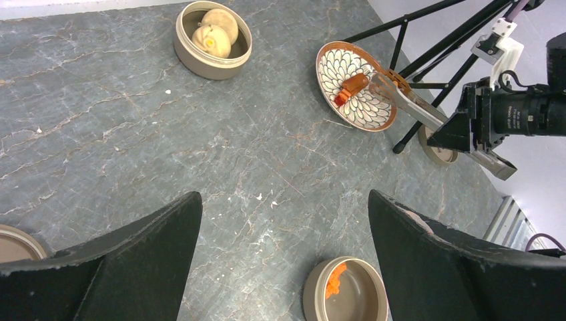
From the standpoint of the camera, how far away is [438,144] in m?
0.46

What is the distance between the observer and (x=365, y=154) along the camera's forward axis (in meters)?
0.57

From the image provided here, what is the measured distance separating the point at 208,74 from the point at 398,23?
0.37 meters

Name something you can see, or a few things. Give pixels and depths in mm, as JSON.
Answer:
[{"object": "plate", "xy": [364, 110], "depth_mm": 596}]

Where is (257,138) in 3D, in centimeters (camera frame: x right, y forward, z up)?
(-4.8, 46.2, 3.7)

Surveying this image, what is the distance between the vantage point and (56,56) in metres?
0.36

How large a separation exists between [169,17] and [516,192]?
0.92 m

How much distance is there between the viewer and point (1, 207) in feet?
0.95

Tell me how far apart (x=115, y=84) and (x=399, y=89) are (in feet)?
1.46

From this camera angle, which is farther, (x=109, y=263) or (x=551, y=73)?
(x=551, y=73)

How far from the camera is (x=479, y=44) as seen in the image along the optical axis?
37.9 cm

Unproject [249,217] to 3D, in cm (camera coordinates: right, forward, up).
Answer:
(-5.4, 40.9, -8.0)

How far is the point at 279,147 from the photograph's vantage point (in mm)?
477

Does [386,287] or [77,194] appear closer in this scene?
[386,287]

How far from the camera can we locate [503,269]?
0.06 meters

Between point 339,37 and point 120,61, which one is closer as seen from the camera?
point 120,61

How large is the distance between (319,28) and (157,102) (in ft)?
1.33

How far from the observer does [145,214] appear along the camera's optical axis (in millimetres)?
349
